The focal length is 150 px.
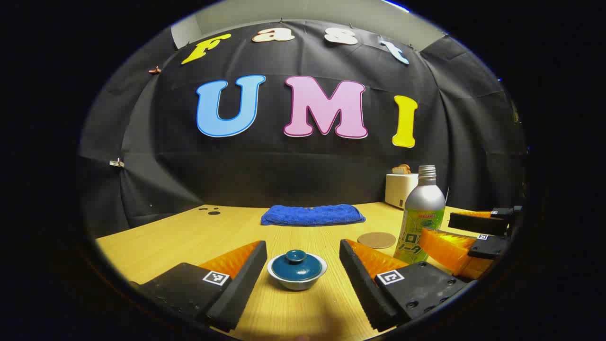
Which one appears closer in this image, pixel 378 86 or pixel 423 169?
pixel 423 169

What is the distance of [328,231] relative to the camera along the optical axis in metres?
0.404

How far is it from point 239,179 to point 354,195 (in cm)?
53.2

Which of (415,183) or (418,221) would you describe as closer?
(418,221)

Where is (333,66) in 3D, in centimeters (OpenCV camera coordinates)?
(15.5, -60.0, 54.8)

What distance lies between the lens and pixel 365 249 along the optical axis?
11.4 cm

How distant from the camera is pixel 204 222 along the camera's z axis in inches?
17.12

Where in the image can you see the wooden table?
[155, 237]

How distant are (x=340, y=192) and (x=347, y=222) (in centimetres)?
23.6

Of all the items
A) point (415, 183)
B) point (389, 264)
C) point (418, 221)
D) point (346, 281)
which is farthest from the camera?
point (415, 183)

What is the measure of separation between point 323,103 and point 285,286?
2.234 feet

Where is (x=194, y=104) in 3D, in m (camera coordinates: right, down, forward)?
(-0.510, -0.383, 0.515)

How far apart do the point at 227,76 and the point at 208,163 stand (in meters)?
0.480

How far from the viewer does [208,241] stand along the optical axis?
29.5 centimetres

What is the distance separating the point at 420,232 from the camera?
0.144 m

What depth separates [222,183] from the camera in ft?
2.043

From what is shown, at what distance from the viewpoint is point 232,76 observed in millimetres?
515

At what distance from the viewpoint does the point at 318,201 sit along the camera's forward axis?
0.672 meters
